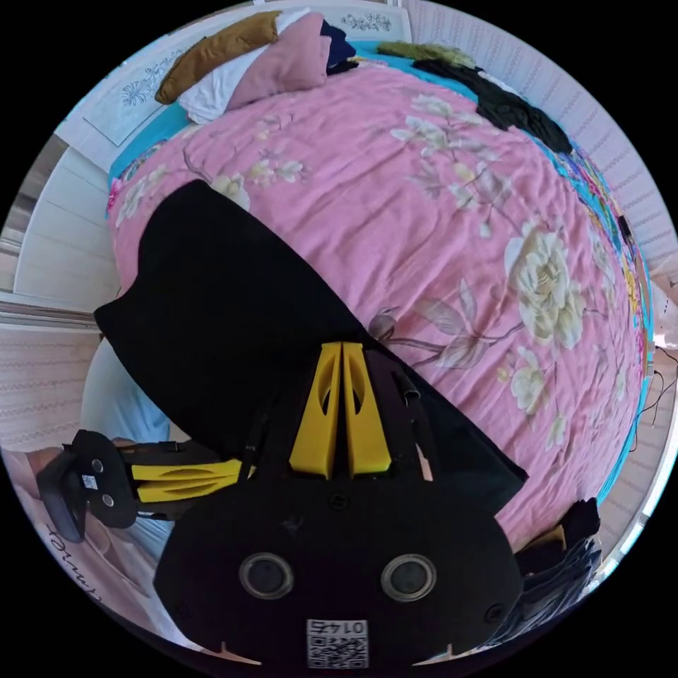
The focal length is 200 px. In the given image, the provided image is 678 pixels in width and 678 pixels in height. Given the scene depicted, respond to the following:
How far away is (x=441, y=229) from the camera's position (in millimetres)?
218

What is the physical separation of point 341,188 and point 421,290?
17.8 centimetres

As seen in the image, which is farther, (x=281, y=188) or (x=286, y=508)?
(x=281, y=188)

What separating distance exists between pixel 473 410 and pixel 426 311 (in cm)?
13.2

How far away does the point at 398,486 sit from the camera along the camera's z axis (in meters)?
0.048

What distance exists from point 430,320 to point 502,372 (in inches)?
4.69

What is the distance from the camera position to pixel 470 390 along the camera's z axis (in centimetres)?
20.3

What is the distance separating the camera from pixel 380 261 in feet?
0.712

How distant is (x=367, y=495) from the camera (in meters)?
0.046

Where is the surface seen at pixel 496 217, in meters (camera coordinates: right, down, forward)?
(0.241, -0.203, 0.213)

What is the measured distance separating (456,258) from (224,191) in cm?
36.1

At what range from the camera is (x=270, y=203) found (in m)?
0.220

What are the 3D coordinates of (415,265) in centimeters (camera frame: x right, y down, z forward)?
(8.8, -9.7, 21.6)

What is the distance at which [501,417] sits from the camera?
195 mm

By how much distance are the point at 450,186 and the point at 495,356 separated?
259mm

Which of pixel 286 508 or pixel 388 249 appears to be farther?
pixel 388 249

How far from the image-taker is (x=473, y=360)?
204 millimetres

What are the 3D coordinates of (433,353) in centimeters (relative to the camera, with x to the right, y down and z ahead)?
(10.3, 0.7, 20.9)

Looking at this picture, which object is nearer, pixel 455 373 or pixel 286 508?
pixel 286 508

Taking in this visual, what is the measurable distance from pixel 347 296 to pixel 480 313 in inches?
6.49

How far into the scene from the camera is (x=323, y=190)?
0.221 m
